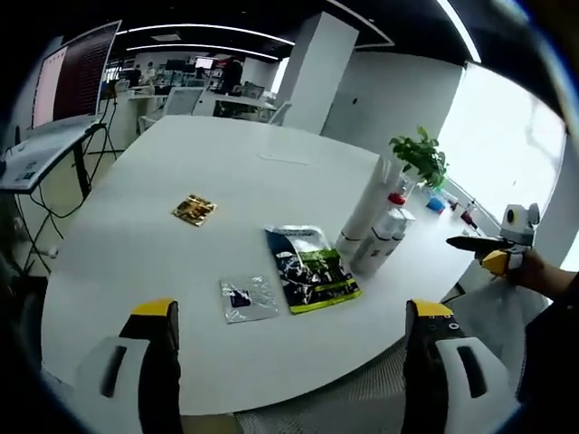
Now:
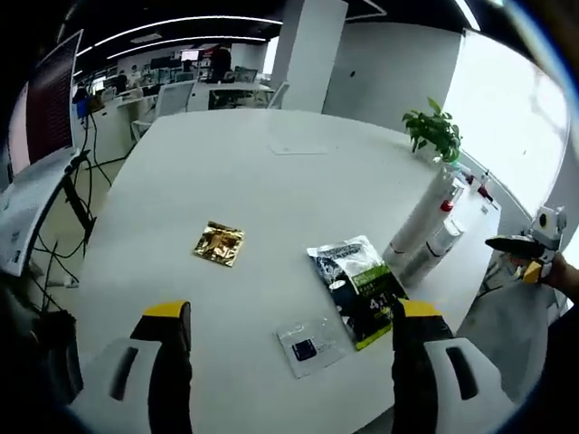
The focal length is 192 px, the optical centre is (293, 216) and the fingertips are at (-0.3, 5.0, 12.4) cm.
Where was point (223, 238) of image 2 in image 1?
[198, 206]
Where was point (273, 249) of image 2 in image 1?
[237, 220]
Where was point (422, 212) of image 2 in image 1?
[367, 200]
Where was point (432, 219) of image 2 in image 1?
[380, 208]
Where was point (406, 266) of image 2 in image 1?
[355, 251]
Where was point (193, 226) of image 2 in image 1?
[176, 196]
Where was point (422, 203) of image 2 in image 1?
[367, 191]
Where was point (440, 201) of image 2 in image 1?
[386, 191]
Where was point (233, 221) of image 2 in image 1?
[210, 197]
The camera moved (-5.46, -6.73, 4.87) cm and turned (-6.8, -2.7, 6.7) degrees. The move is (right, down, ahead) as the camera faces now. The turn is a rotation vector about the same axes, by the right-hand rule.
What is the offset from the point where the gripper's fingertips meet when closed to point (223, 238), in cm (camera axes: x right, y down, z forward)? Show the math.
Match in image 1: (198, 206)
Lens distortion: small
Corrected for the turn = (198, 206) rotated by (6.8, 2.7, -6.7) degrees = (206, 194)
Disparity in y = 194 - 238 = -44 px
Pixels from centre = 194 - 216 = -22 px
Depth = (focal length · move down - pixels from centre · move ahead) / disparity = (192 · (-6.73) - (-22) · 4.87) / (-44) = (-1292.16 - (-107.14)) / (-44) = -1185.02 / (-44) = 26.9 cm
Right of the camera ≈ -10.3 cm
Down from the camera ≈ 3.2 cm
Offset = (right, down, depth) - fingertips = (-10.3, 3.2, 26.9) - (-0.3, 5.0, 12.4) = (-10.0, -1.8, 14.5) cm
Would closing now pinch that exact spot? no
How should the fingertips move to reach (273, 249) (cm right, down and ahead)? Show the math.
Match in image 1: (237, 220)
Lens distortion: small
Corrected for the turn = (237, 220) rotated by (6.8, 2.7, -6.7) degrees = (246, 203)
Disparity in y = 203 - 249 = -46 px
Pixels from centre = 203 - 216 = -13 px
Depth = (focal length · move down - pixels from centre · move ahead) / disparity = (192 · (-6.73) - (-13) · 4.87) / (-46) = (-1292.16 - (-63.31)) / (-46) = -1228.85 / (-46) = 26.7 cm
Right of the camera = (x - centre x) · depth / focal length = (273 - 293) · 26.7 / 192 = -2.8 cm
Down from the camera = (y - centre y) · depth / focal length = (249 - 216) · 26.7 / 192 = 4.6 cm
Offset = (right, down, depth) - fingertips = (-2.8, 4.6, 26.7) - (-0.3, 5.0, 12.4) = (-2.5, -0.4, 14.3) cm
Would closing now pinch that exact spot? no
